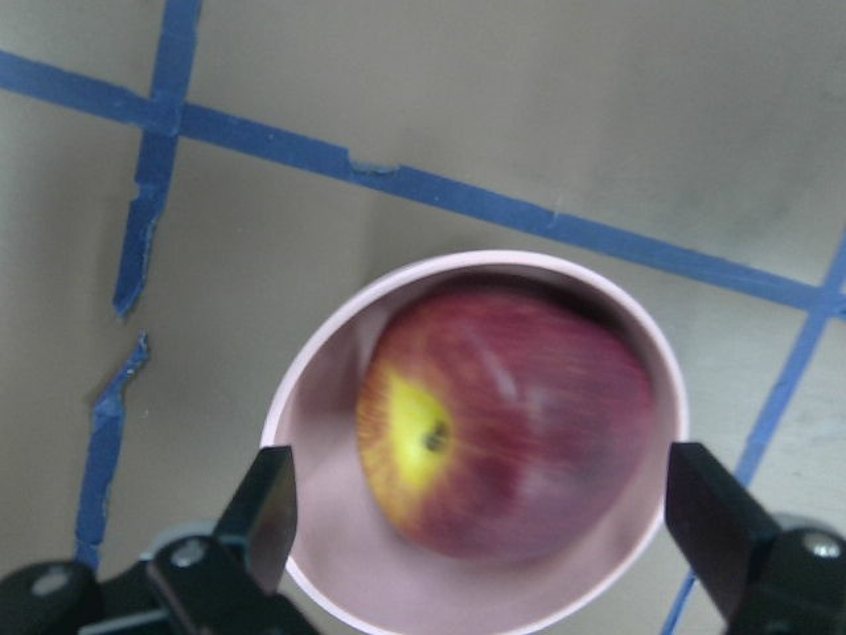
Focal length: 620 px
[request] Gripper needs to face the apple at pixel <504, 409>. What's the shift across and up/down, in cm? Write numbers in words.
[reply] Right one centimetre / up one centimetre
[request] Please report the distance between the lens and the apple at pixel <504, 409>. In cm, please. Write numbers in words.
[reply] Seventeen centimetres
